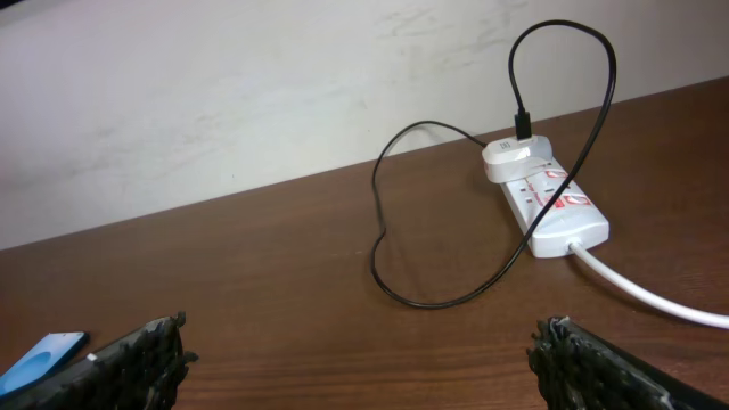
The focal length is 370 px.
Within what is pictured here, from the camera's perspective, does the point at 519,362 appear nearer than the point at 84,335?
Yes

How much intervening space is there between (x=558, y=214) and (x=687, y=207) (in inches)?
4.44

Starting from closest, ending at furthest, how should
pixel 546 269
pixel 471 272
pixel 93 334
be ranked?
pixel 546 269 → pixel 471 272 → pixel 93 334

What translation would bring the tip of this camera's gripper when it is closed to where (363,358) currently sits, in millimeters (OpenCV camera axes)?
(2, 87, 196)

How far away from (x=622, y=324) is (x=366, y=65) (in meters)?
0.447

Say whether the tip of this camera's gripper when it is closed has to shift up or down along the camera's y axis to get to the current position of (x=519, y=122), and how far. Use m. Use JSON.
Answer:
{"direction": "up", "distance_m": 0.117}

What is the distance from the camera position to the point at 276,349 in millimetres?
326

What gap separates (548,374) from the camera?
0.089 metres

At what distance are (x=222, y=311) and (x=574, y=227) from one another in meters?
0.353

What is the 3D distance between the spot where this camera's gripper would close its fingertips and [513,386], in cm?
19.1

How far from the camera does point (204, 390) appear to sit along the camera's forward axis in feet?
1.021

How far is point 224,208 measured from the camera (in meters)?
0.638

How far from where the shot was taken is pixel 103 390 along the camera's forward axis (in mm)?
65

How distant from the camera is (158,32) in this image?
1.831 feet

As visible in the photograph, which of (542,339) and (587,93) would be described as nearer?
(542,339)

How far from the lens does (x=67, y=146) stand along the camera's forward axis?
0.674 m

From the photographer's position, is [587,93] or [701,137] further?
[587,93]

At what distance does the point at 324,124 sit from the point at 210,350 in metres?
0.375

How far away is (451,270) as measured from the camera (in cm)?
34.4

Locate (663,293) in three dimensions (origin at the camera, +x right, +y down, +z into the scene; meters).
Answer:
(0.215, 0.063, 0.260)

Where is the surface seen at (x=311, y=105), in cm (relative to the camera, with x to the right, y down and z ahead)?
(-7.8, -15.6, 58.5)

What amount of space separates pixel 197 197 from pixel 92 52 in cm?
28.3

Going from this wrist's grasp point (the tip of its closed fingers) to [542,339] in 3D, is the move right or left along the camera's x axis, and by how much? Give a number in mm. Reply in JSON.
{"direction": "right", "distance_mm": 46}

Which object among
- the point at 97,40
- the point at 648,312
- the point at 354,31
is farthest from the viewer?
the point at 97,40

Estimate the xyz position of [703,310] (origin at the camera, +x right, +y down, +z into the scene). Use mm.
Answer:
(225, 70, 241)

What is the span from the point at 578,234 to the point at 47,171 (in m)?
0.889

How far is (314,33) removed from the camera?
533 millimetres
